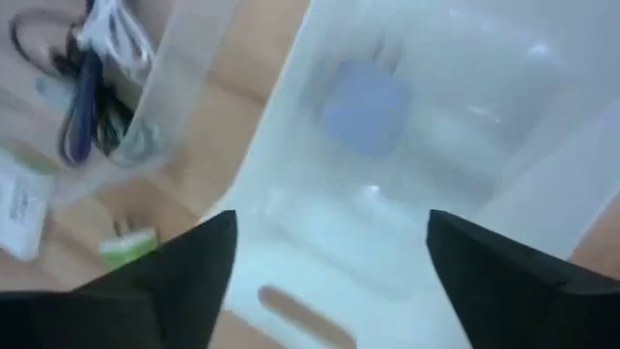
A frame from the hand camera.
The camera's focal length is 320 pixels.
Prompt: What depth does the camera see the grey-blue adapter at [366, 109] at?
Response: about 20.8cm

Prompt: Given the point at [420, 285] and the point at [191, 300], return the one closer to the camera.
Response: the point at [191, 300]

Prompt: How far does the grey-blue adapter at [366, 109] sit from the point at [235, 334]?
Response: about 20.9cm

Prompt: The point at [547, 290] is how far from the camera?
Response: about 6.1cm

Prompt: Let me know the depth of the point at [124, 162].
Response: about 27.3cm

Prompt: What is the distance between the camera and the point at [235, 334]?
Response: about 26.1cm

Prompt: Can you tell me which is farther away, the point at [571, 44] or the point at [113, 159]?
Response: the point at [113, 159]

